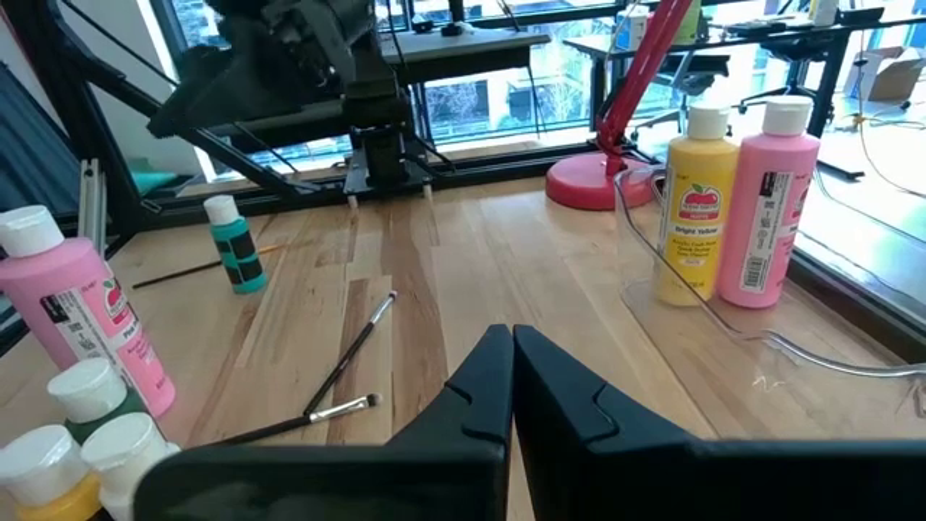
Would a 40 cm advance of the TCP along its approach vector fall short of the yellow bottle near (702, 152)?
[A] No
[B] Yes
[A] No
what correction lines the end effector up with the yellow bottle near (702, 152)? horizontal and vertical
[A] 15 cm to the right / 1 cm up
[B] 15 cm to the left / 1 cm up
[A] 15 cm to the right / 1 cm up
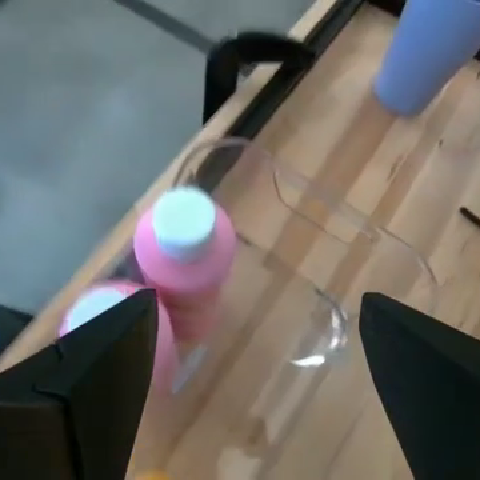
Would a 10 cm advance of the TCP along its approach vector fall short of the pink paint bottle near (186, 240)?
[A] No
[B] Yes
[A] No
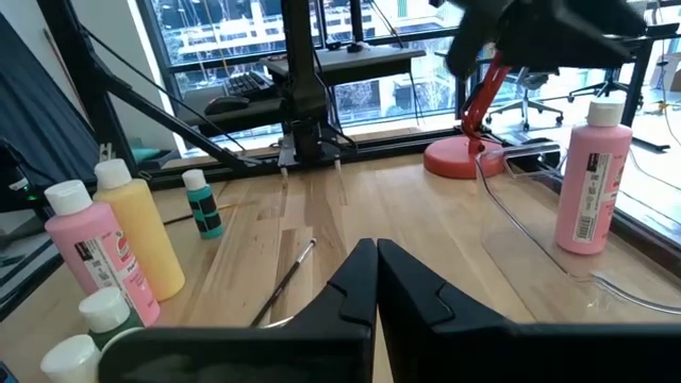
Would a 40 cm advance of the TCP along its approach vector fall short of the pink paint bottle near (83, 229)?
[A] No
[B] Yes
[A] No
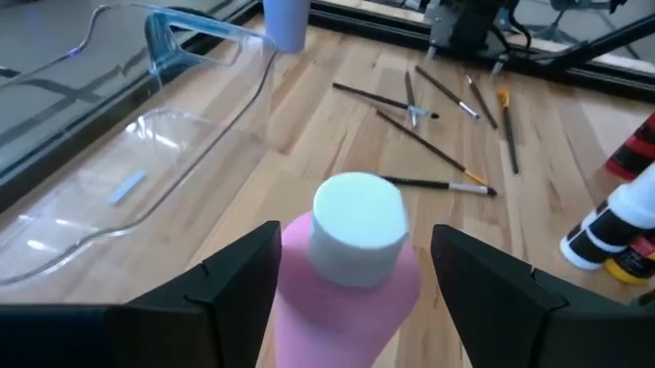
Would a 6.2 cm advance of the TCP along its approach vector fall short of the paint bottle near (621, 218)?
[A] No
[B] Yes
[B] Yes
